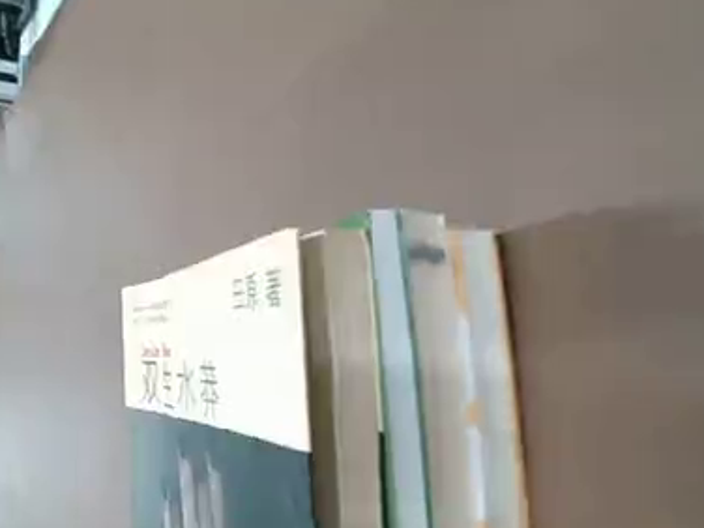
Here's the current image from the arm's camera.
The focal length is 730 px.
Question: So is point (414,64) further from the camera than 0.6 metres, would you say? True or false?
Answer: False.

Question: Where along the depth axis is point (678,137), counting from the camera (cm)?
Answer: Roughly 17 centimetres.

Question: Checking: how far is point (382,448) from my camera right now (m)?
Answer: It's 0.17 metres away.

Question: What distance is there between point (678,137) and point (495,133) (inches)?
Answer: That's roughly 2 inches.

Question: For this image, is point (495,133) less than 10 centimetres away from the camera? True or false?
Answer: False.

